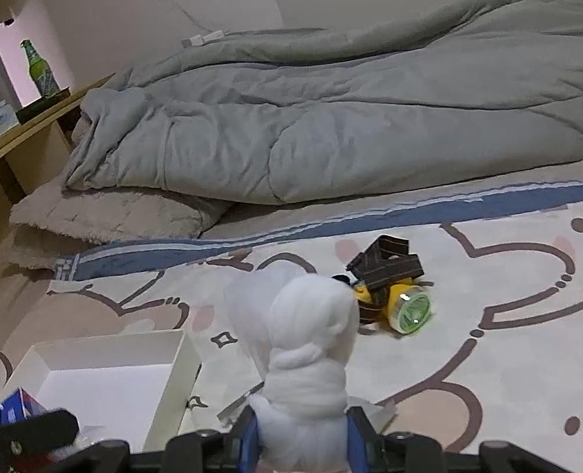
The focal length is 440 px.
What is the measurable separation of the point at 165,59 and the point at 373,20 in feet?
1.736

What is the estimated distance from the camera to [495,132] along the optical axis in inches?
24.77

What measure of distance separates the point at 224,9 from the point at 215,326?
0.966 metres

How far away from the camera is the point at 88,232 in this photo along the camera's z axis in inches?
28.86

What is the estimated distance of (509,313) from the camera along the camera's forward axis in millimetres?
395

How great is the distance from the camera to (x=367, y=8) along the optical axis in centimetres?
102.5

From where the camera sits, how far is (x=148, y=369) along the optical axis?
0.499 m

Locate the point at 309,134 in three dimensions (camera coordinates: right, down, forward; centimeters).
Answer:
(3.0, -17.7, 73.9)

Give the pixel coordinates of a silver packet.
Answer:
(240, 406)

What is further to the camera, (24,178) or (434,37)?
(24,178)

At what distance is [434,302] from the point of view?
1.457 ft

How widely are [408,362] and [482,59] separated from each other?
570 millimetres

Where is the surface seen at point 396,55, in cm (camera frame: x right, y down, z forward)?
(20.9, -38.1, 83.1)

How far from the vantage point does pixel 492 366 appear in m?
0.349

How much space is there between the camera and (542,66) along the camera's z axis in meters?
0.611

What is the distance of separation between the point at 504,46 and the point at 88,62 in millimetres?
1207

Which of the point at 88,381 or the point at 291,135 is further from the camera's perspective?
the point at 291,135

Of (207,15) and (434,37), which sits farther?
(207,15)

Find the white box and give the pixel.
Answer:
[175,365]
